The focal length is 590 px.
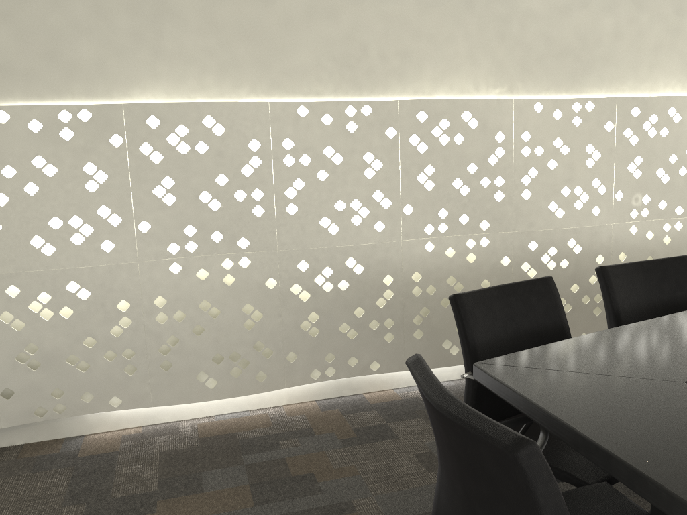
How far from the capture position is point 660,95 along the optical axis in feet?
10.4

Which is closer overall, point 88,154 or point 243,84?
point 88,154

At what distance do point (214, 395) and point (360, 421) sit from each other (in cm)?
66

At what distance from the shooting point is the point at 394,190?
9.13ft

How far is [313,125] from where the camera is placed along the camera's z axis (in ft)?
8.69

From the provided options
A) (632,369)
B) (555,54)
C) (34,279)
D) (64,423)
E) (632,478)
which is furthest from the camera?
(555,54)

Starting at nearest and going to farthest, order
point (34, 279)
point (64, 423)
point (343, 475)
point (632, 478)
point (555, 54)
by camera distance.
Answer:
point (632, 478) → point (343, 475) → point (34, 279) → point (64, 423) → point (555, 54)

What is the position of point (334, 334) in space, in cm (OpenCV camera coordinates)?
(-4, 37, 281)

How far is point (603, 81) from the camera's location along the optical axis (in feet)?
10.1

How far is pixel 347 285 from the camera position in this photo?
2852 millimetres

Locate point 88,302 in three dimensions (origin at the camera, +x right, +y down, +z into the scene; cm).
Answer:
(-106, 19, 247)

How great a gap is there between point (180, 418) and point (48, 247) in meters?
0.95

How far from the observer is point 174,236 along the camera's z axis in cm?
255

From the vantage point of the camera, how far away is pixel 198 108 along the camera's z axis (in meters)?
2.47

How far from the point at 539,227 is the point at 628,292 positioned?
100cm

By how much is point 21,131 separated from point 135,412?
128cm

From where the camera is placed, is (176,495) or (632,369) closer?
(632,369)

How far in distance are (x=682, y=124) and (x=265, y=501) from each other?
9.23 ft

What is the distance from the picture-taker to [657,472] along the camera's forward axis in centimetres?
91

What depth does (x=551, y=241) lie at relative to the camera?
3036 millimetres

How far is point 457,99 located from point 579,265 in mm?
1102

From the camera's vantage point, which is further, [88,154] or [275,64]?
[275,64]

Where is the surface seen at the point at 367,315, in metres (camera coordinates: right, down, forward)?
(0.12, 0.28, 2.84)
